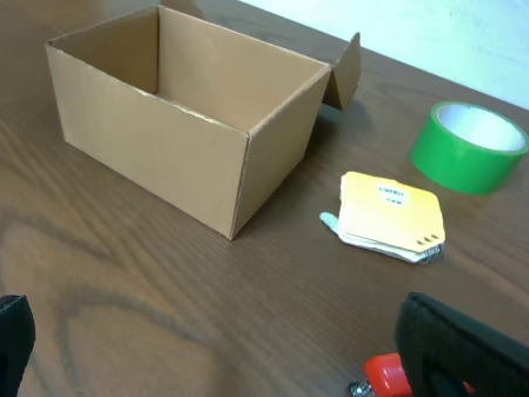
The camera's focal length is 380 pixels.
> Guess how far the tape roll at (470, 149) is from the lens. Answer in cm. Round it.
Around 34 cm.
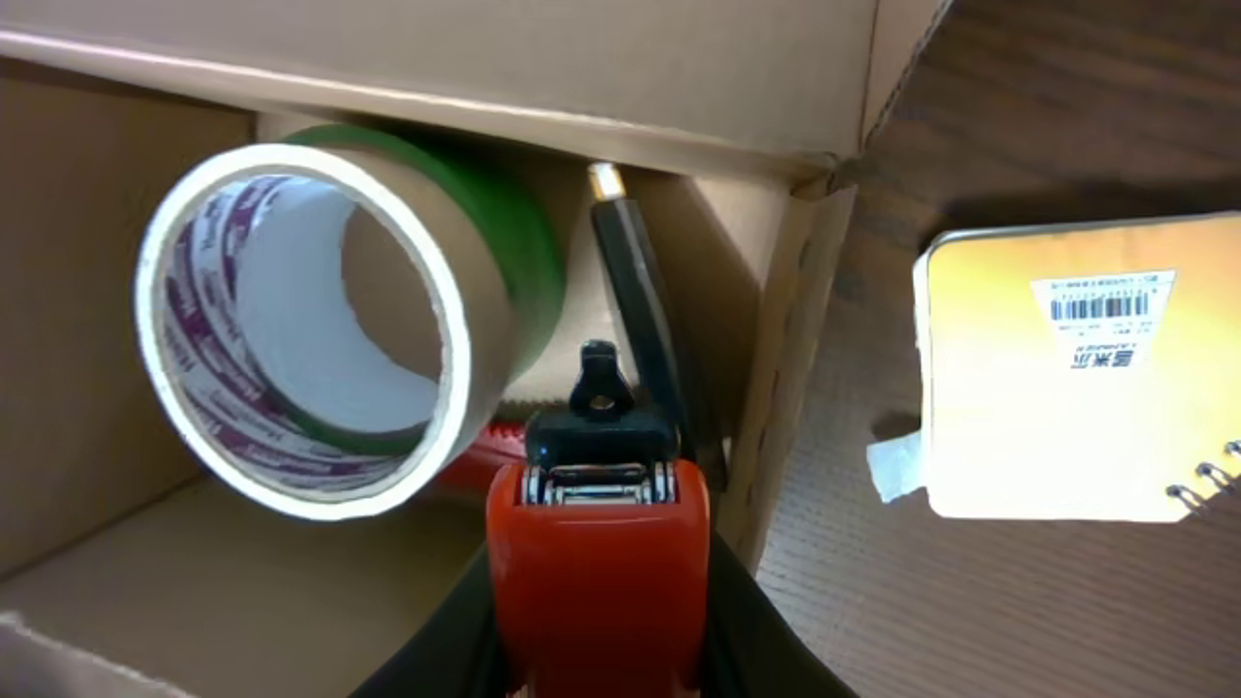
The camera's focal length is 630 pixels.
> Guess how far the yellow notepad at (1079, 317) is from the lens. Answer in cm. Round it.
Around 16 cm.
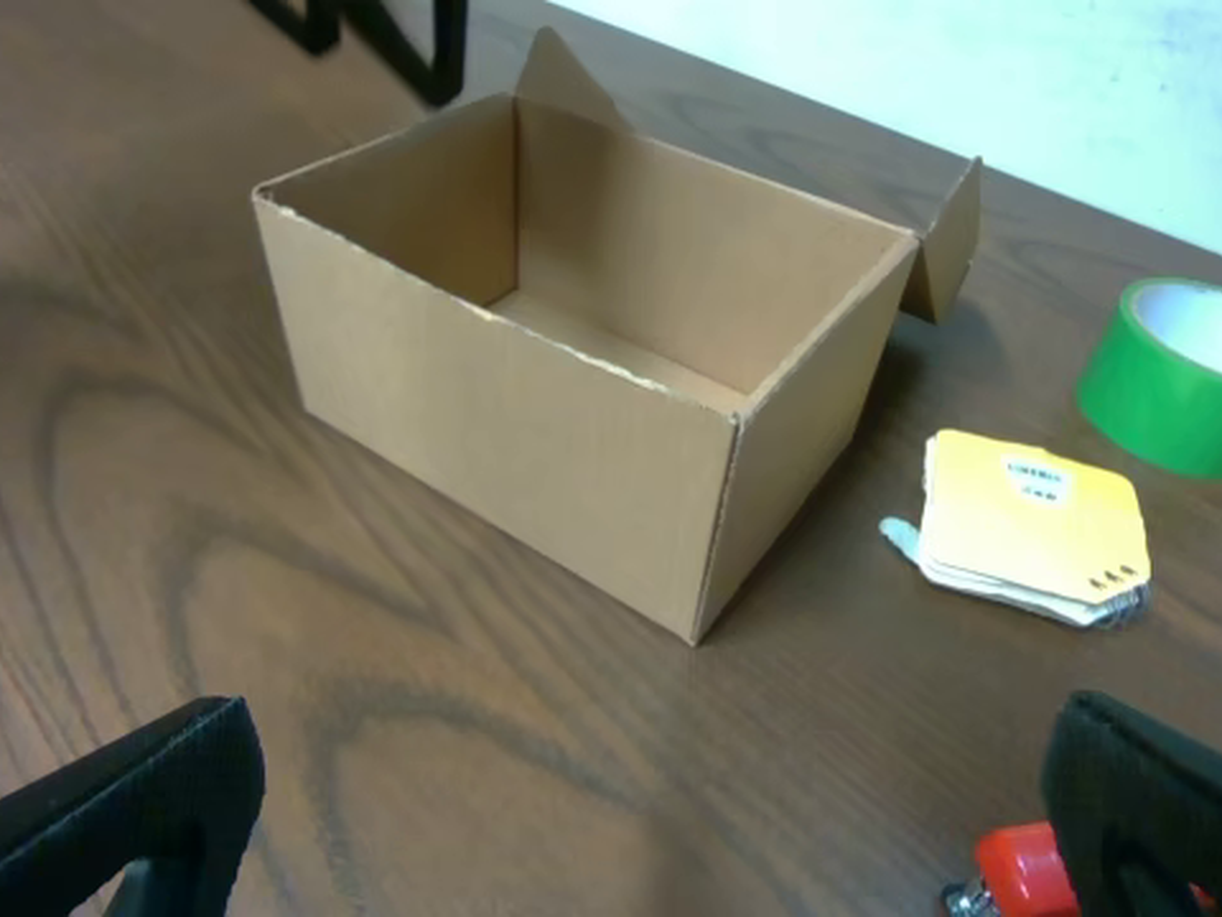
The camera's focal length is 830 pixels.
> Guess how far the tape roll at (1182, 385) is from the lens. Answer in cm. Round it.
Around 34 cm.
